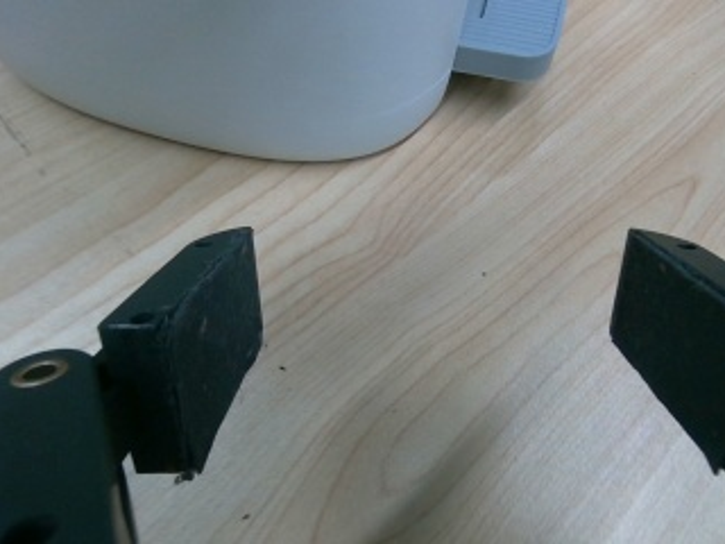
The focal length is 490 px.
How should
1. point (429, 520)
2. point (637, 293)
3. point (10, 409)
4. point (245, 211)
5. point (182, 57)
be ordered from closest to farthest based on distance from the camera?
1. point (10, 409)
2. point (637, 293)
3. point (429, 520)
4. point (182, 57)
5. point (245, 211)

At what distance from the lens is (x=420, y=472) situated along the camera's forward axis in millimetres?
126

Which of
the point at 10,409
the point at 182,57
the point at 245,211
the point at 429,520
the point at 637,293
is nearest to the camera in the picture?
the point at 10,409

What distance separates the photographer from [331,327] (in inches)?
5.73

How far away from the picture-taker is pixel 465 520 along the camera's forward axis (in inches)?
4.74

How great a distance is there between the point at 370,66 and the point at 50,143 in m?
0.118

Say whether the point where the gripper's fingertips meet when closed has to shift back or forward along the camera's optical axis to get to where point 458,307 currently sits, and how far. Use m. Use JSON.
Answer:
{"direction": "forward", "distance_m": 0.038}

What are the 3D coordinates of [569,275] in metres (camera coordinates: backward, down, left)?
(-0.153, 0.001, -0.067)

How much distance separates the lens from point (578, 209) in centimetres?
16.5

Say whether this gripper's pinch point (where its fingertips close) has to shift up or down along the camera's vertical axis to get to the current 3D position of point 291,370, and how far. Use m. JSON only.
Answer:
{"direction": "down", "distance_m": 0.025}

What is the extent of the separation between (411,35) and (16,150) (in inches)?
5.50

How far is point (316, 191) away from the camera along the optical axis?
0.169 m

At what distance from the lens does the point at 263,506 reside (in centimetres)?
12.3

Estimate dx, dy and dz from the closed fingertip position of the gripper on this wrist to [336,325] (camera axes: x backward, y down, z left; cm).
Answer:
(-3.5, 1.4, 2.7)

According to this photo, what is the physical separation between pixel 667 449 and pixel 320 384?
97mm

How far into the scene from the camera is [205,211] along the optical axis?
165mm

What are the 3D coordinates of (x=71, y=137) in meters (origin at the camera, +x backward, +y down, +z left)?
(-0.180, -0.047, 0.101)

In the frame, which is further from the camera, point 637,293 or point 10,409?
point 637,293

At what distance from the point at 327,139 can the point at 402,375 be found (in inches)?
3.15

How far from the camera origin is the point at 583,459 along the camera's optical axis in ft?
0.415

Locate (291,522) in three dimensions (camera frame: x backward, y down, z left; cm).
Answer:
(-12.1, 6.1, 1.7)

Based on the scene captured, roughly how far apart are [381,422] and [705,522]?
87mm

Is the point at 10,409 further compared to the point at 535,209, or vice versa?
the point at 535,209

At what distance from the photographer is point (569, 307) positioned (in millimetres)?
148

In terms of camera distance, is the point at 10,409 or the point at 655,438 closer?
the point at 10,409

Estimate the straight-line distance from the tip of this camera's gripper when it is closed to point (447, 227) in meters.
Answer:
0.055

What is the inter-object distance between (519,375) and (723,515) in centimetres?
6.2
